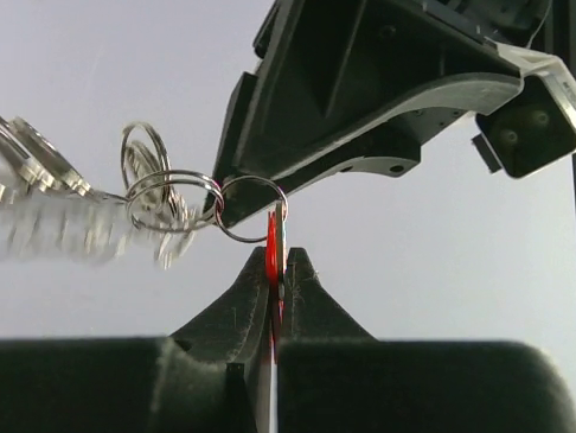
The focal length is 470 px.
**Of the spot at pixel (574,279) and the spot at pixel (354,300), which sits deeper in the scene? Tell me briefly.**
Farther: the spot at pixel (574,279)

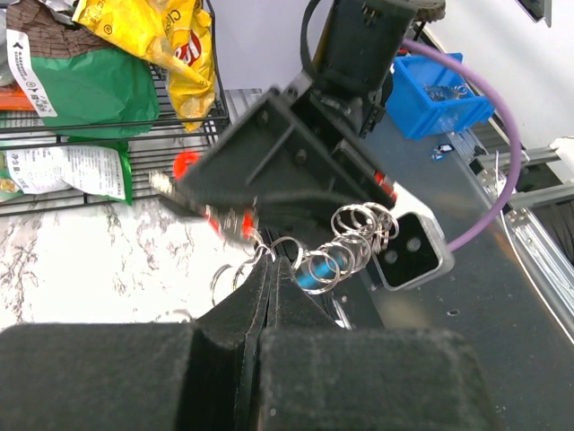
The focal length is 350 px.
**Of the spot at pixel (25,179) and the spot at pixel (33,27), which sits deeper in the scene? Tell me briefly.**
Farther: the spot at pixel (25,179)

